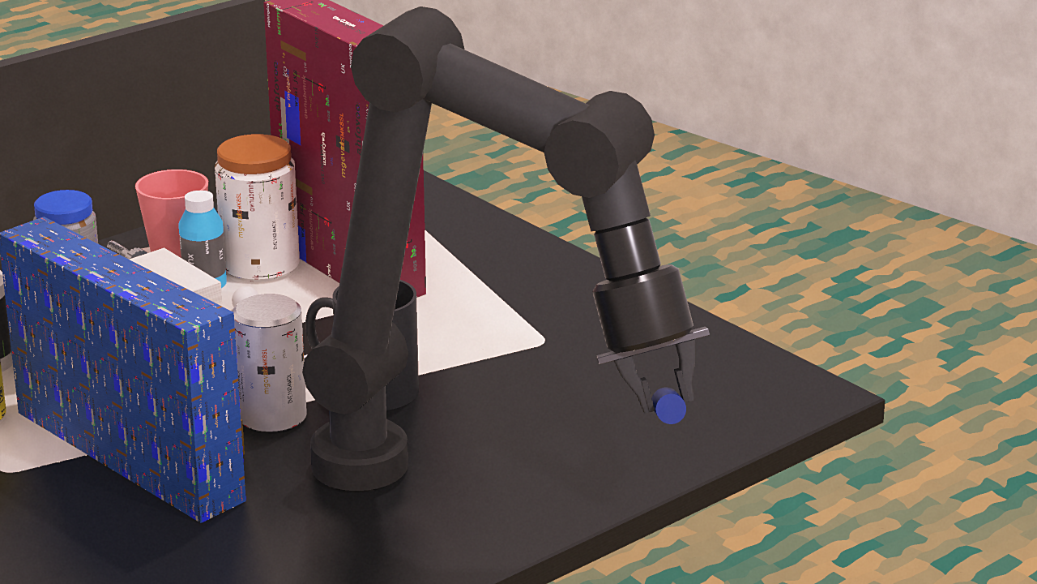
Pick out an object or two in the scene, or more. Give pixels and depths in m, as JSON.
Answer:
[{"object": "cylinder", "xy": [668, 405], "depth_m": 1.954}, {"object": "jar", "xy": [258, 207], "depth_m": 2.479}]

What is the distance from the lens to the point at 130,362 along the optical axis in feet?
6.83

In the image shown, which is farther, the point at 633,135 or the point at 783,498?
the point at 783,498

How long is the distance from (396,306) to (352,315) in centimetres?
23.7

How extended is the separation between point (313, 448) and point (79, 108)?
87.8cm

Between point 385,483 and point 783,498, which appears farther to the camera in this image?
point 783,498

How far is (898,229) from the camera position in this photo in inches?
179.27

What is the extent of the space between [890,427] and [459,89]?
6.809 ft

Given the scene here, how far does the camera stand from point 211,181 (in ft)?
9.94

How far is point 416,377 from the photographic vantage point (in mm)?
2285

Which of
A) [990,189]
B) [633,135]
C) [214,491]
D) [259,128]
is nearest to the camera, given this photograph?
[633,135]

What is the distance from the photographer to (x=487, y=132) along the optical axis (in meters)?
5.00

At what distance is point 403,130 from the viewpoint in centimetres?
196.4

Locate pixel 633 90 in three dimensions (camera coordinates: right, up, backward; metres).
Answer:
(0.253, 0.441, -5.064)

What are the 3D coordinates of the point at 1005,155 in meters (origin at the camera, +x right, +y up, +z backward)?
(0.941, 0.264, -4.464)

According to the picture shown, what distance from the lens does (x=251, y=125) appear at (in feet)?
9.97

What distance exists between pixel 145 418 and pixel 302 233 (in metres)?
0.50

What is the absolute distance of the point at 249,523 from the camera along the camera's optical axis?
6.846 ft
